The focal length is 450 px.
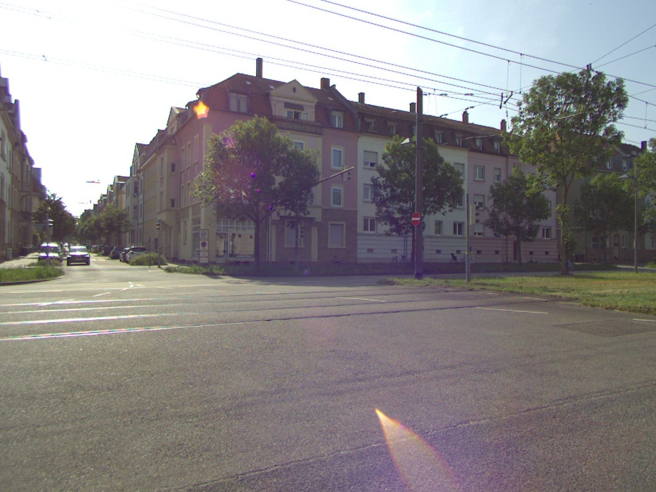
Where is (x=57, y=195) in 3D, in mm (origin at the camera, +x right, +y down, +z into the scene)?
(-35075, -6235, 56038)

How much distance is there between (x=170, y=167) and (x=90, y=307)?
42.2 meters

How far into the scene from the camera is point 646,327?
8.91 meters

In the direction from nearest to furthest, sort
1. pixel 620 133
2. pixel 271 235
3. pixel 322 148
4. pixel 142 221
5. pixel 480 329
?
1. pixel 480 329
2. pixel 620 133
3. pixel 271 235
4. pixel 322 148
5. pixel 142 221

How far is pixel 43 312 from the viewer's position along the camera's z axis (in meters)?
8.20

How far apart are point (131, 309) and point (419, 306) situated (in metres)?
6.28

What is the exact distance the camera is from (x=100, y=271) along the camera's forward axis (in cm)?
2599

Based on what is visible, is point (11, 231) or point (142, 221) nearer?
point (11, 231)

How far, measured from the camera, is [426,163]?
3413 centimetres

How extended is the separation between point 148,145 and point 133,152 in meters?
12.2

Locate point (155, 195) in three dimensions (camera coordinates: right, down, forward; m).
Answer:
(-21.17, -5.91, 53.88)

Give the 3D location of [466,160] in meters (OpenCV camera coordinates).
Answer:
(15.23, -9.12, 51.84)

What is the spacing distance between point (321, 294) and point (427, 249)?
37.4 metres

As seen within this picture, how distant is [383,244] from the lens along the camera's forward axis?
45.7 meters

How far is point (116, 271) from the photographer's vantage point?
1033 inches

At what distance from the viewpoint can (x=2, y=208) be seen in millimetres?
36512

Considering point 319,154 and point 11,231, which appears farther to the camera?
point 11,231

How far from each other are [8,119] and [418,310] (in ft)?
134

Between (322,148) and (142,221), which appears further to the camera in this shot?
(142,221)

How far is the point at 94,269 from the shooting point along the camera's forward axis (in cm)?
2778

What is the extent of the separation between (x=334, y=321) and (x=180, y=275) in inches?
764

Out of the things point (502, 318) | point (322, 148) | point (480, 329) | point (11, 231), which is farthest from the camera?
point (11, 231)

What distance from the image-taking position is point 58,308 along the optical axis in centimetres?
910
